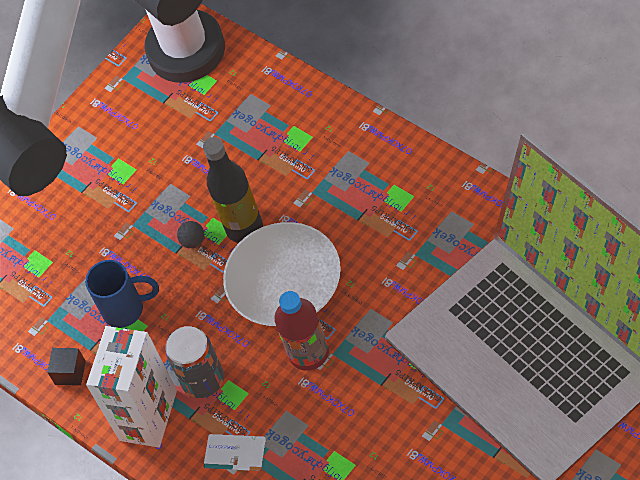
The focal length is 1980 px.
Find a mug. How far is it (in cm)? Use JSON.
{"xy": [117, 293], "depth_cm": 294.4}
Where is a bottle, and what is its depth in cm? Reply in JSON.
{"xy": [301, 332], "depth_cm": 283.8}
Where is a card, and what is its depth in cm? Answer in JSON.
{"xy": [234, 452], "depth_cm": 288.6}
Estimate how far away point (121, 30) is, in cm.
432.4
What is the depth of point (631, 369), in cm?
283.6
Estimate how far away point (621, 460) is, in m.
2.781
